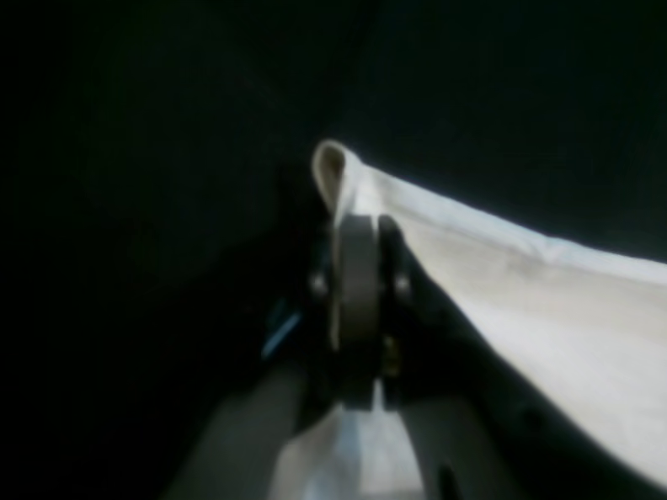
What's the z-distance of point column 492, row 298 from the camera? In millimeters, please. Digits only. 128
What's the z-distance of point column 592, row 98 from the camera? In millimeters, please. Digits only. 144
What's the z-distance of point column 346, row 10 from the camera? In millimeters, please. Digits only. 133
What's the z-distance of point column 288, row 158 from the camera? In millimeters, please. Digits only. 125
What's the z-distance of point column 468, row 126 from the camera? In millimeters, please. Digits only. 136
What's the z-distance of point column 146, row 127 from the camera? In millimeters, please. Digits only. 119
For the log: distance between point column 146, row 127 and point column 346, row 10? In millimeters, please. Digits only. 65
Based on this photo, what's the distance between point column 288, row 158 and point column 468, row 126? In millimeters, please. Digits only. 54
